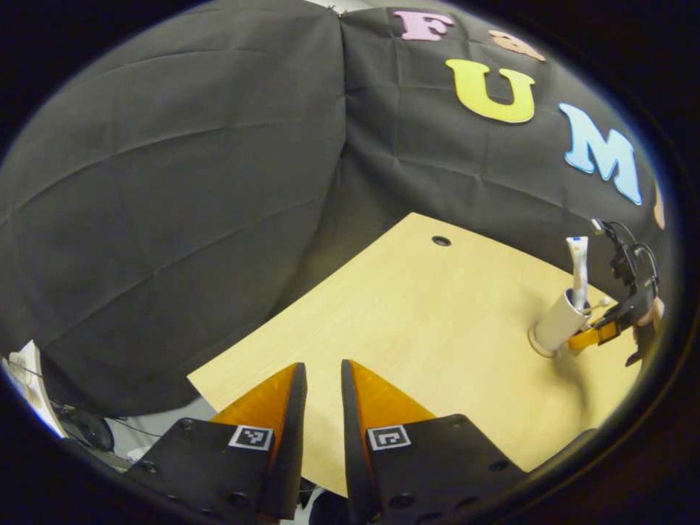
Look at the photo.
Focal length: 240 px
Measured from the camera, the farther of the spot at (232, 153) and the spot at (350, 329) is the spot at (232, 153).
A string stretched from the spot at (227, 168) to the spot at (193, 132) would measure 0.182 m.
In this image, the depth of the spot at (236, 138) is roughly 0.557 m.
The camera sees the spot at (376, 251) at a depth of 0.523 m.
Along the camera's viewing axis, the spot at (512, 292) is 0.439 m out.
